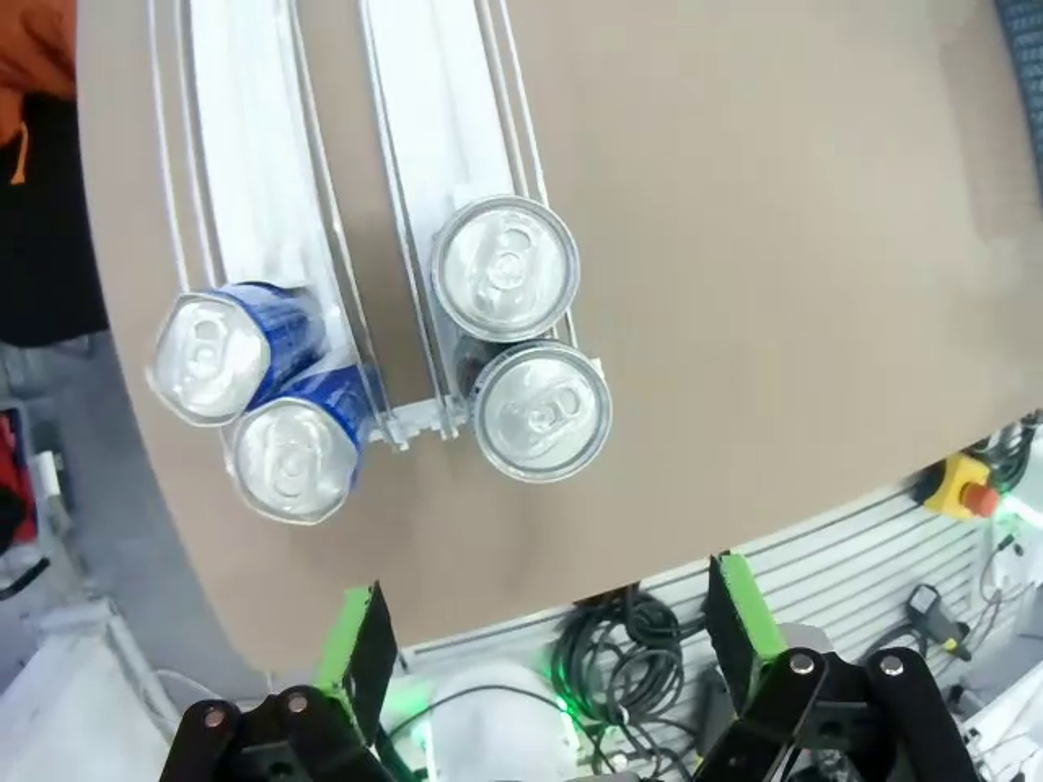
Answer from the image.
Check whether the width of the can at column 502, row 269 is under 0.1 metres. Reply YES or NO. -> YES
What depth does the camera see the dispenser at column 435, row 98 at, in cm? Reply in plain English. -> The range from the camera to the dispenser at column 435, row 98 is 31.4 centimetres.
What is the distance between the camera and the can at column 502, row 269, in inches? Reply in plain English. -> The depth of the can at column 502, row 269 is 8.1 inches.
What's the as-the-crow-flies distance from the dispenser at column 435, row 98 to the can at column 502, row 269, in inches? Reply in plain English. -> A straight line from the dispenser at column 435, row 98 to the can at column 502, row 269 would be 7.1 inches long.
